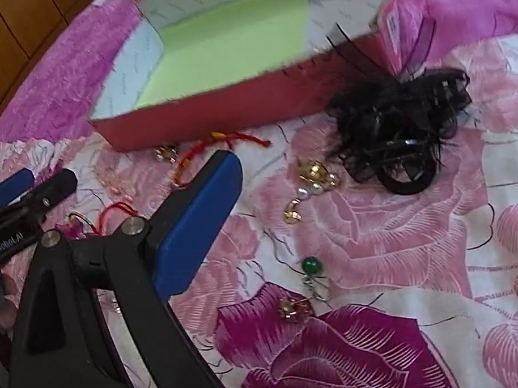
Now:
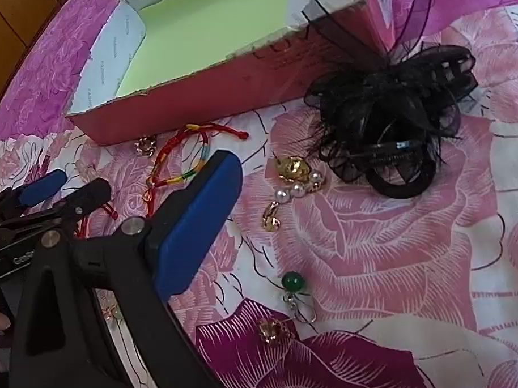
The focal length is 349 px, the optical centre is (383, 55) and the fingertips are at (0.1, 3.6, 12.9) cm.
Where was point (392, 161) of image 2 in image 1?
[400, 161]
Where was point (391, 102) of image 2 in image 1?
[401, 112]
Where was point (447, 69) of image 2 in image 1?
[446, 88]
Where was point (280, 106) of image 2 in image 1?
[299, 120]
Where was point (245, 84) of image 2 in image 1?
[269, 98]
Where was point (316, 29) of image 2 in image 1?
[338, 52]
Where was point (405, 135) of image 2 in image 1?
[412, 135]
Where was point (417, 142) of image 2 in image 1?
[422, 142]
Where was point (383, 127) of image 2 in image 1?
[393, 134]
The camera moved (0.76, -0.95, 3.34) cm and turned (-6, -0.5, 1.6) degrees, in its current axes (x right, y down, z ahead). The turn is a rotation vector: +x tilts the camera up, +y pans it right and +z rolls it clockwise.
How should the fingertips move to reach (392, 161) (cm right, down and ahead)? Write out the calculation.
Match in image 1: (400, 161)
Lens distortion: small
With the camera's turn undone = (400, 161) rotated by (6, 0.5, -1.6) degrees = (405, 122)
Disparity in y = 122 - 161 = -39 px
Pixels from centre = 122 - 55 = 67 px
Depth = (focal length * move down - pixels from centre * move ahead) / disparity = (349 * (-0.95) - 67 * 3.34) / (-39) = (-331.55 - 223.78) / (-39) = -555.33 / (-39) = 14.2 cm
Right of the camera ~ 0.4 cm
Down from the camera ~ 4.5 cm
Offset = (right, down, depth) - fingertips = (0.4, 4.5, 14.2) - (0.1, 3.6, 12.9) = (0.3, 0.9, 1.3) cm
Between the fingers? maybe
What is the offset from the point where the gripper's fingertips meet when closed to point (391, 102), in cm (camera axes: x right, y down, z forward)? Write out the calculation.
Match in image 1: (401, 112)
Lens distortion: small
With the camera's turn undone = (401, 112) rotated by (6, 0.5, -1.6) degrees = (405, 74)
Disparity in y = 74 - 102 = -28 px
Pixels from centre = 74 - 55 = 19 px
Depth = (focal length * move down - pixels from centre * move ahead) / disparity = (349 * (-0.95) - 19 * 3.34) / (-28) = (-331.55 - 63.46) / (-28) = -395.01 / (-28) = 14.1 cm
Right of the camera = (x - centre x) * depth / focal length = (391 - 383) * 14.1 / 349 = 0.3 cm
Down from the camera = (y - centre y) * depth / focal length = (102 - 55) * 14.1 / 349 = 1.9 cm
Offset = (right, down, depth) - fingertips = (0.3, 1.9, 14.1) - (0.1, 3.6, 12.9) = (0.2, -1.7, 1.2) cm
Between the fingers? no
